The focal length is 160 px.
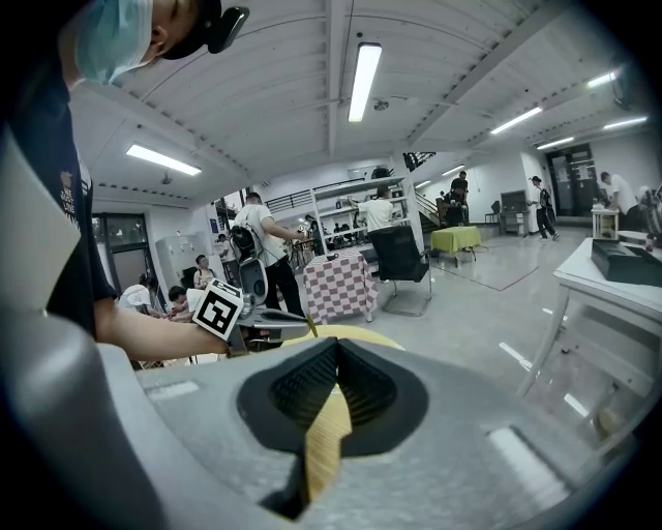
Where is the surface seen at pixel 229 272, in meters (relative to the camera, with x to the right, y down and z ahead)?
(-3.195, 0.343, 4.212)

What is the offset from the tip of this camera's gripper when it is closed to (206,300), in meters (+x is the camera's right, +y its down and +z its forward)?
(-0.189, 0.007, 0.090)

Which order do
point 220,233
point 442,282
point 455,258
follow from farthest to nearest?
point 220,233, point 455,258, point 442,282

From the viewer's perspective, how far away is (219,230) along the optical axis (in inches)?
174.27

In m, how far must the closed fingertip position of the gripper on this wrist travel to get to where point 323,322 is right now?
1.80

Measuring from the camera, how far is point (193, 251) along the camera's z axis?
2943 millimetres

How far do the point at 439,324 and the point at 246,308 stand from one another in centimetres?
172.0

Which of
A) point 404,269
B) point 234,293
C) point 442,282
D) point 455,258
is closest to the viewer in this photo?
point 234,293

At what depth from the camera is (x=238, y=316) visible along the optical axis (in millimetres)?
210

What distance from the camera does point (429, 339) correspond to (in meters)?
1.21

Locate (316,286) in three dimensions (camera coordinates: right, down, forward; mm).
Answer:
(-202, 266, 1658)

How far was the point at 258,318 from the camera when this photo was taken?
0.25 meters

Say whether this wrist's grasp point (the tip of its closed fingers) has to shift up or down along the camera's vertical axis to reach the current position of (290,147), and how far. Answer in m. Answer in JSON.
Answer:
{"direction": "up", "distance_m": 2.388}

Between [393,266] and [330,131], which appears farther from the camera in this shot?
[330,131]

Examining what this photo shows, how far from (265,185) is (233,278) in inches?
123.78

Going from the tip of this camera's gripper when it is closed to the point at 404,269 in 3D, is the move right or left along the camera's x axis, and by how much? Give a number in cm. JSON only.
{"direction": "right", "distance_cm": 74.5}

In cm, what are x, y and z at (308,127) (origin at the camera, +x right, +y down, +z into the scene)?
(-46.0, -235.3, 225.4)

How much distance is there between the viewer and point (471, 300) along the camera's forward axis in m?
1.49

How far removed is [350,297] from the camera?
65.07 inches

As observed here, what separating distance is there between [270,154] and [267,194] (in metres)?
2.09

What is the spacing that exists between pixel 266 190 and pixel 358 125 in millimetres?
3521

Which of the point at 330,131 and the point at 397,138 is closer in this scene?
the point at 330,131

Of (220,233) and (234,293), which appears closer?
(234,293)

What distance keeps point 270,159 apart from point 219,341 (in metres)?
3.87

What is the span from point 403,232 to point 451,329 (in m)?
1.04

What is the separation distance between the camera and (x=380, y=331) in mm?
1513

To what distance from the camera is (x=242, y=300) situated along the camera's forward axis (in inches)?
8.80
